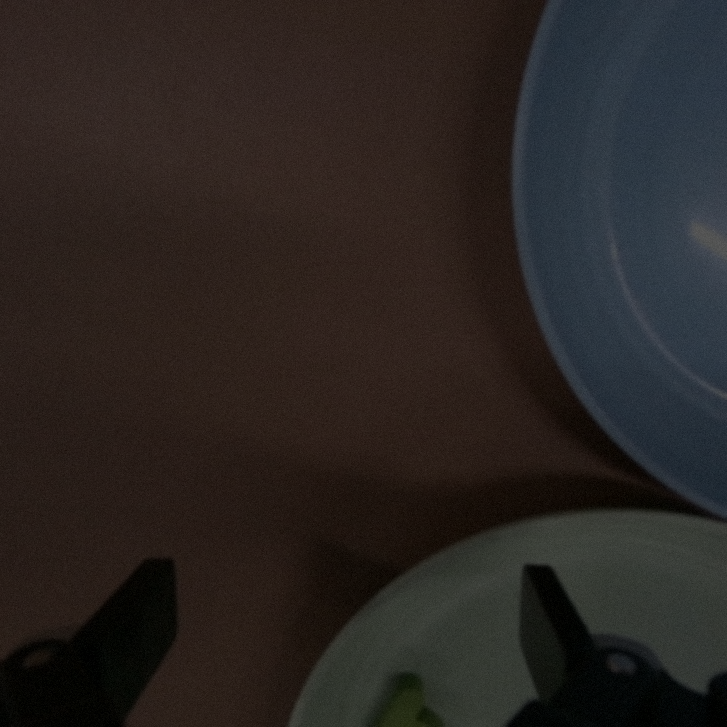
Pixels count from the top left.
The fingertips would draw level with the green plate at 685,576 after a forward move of 1.4 centimetres.
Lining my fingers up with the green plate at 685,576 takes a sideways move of 10.2 centimetres right.
